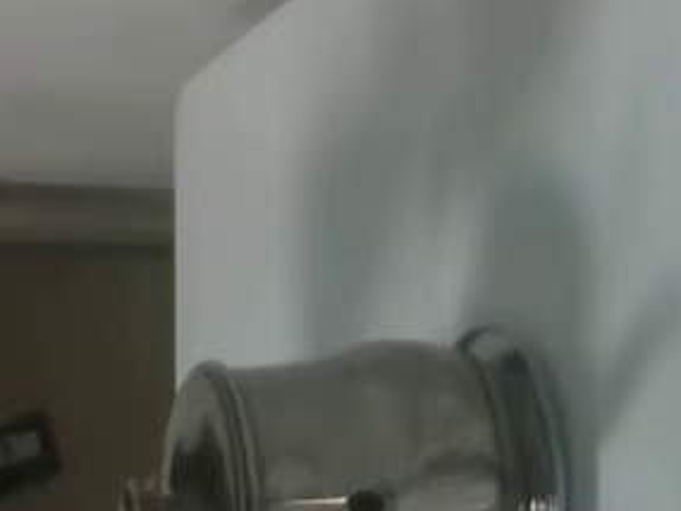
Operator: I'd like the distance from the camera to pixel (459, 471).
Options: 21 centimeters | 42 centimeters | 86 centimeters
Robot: 42 centimeters
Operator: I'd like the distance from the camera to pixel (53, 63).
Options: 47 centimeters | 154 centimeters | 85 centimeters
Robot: 85 centimeters
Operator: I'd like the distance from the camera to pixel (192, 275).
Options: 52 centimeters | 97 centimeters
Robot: 97 centimeters
